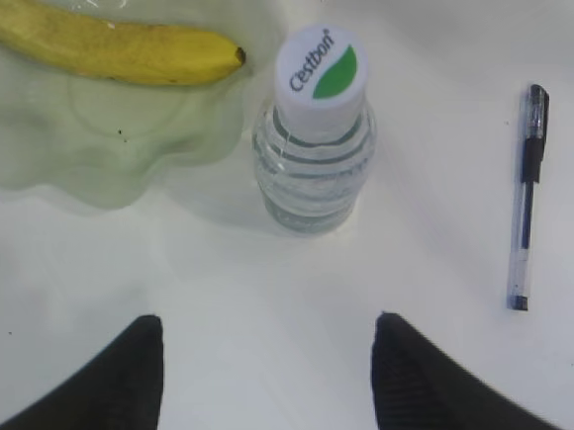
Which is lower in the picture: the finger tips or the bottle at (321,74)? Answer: the finger tips
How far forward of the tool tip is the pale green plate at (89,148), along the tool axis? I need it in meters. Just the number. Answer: 0.243
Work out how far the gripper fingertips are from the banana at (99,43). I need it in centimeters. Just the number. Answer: 28.6
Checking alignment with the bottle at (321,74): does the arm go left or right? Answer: right
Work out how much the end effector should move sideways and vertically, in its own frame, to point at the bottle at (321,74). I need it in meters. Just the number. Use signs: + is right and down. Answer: (0.018, -0.060)
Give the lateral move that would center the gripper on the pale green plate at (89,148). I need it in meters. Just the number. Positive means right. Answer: -0.124
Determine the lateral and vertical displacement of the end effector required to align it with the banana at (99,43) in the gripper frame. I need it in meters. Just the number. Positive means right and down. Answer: (-0.112, -0.066)
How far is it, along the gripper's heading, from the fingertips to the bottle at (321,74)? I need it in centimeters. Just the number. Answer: 6.8
